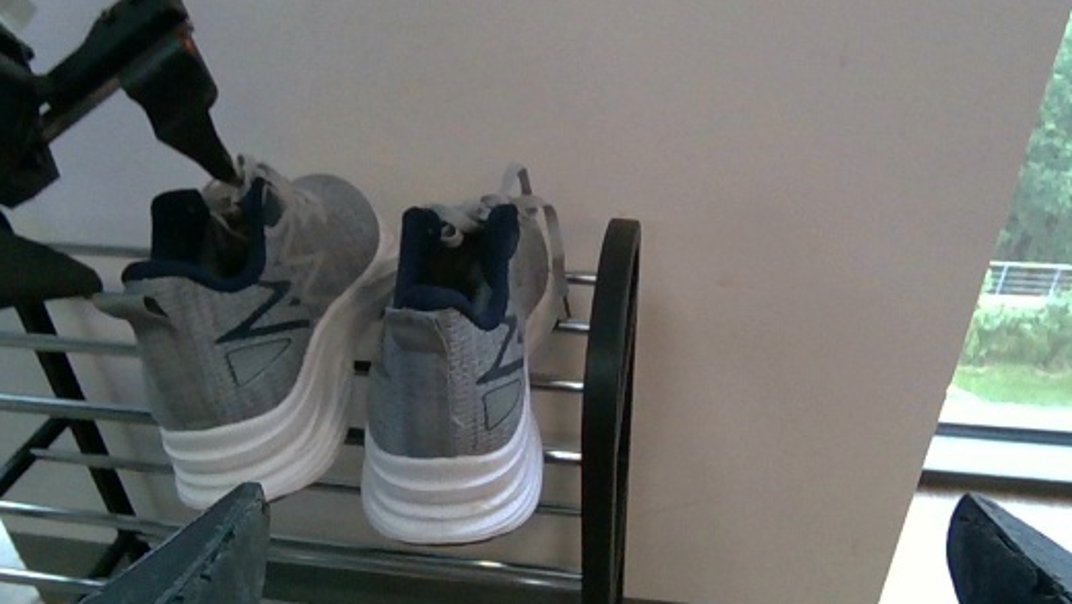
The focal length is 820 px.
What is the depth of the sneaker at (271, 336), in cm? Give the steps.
Physical span ≈ 14.0 cm
Edge pixels: (209, 188), (327, 467)
Apparent span = sqrt((327 - 209)^2 + (467 - 188)^2) = 303 px
Depth = focal length * physical span / apparent span = 820 * 14.0 / 303 = 37.9 cm
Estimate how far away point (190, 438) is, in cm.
35.5
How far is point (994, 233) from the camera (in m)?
0.543
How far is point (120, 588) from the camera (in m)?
0.077
